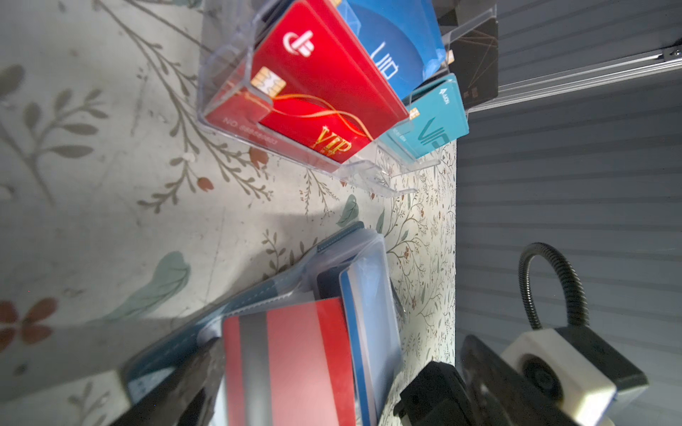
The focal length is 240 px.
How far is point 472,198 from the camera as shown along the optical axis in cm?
69.4

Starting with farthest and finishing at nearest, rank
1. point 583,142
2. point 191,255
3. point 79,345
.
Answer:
point 583,142 → point 191,255 → point 79,345

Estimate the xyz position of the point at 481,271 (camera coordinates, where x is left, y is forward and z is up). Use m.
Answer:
(-0.390, 0.663, -0.151)

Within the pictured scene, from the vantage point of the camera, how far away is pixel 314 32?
8.0 centimetres

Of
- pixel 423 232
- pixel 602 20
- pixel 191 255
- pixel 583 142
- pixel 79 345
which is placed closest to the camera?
pixel 79 345

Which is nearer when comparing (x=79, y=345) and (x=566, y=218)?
(x=79, y=345)

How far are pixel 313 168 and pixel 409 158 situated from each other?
10.6 cm

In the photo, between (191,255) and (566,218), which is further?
(566,218)

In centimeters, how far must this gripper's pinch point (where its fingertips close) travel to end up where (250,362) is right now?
3.9

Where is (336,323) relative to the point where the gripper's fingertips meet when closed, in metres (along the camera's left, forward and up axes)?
(0.002, 0.022, 0.001)

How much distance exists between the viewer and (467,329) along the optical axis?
66.7cm

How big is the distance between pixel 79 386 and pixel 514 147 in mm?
826

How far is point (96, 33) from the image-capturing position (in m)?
0.070

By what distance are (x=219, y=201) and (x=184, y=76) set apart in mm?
46

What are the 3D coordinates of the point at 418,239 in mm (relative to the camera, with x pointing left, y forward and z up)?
(-116, 358, -37)

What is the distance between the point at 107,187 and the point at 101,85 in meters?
0.029

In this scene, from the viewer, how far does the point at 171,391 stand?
0.067 m

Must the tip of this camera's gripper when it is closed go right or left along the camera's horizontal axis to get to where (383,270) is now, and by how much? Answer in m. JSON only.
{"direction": "right", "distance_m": 0.029}

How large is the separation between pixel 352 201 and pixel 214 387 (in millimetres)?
140

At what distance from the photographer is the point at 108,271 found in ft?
0.238

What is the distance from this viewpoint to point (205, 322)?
96 millimetres

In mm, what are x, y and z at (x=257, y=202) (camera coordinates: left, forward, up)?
(41, 118, 5)

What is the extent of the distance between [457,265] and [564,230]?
25.6 cm

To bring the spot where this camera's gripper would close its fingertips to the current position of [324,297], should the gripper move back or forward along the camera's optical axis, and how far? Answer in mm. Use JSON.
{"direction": "forward", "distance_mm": 33}

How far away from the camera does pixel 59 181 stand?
6.5 cm

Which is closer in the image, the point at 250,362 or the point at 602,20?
the point at 250,362

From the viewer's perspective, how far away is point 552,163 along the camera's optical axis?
604 mm
